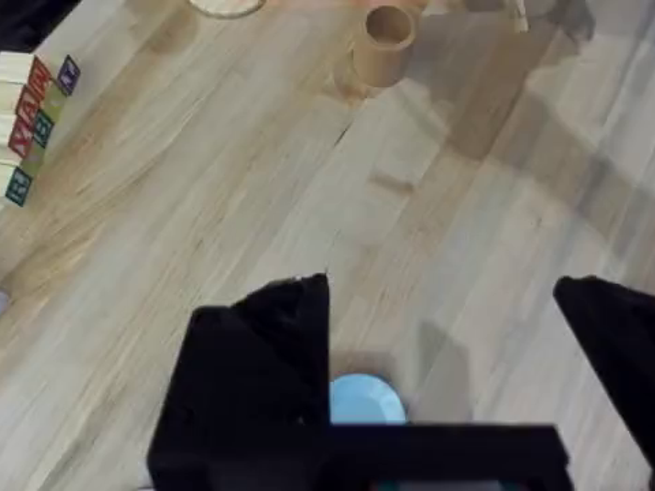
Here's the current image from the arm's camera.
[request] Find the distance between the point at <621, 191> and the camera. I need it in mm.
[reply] That's 496 millimeters.
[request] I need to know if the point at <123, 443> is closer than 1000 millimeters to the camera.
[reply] yes
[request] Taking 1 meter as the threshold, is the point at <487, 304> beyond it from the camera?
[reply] no
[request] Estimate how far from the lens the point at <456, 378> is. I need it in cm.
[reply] Depth: 43.6 centimeters.
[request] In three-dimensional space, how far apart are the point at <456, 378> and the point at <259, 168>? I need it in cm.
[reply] I'd say 26.8 centimeters.
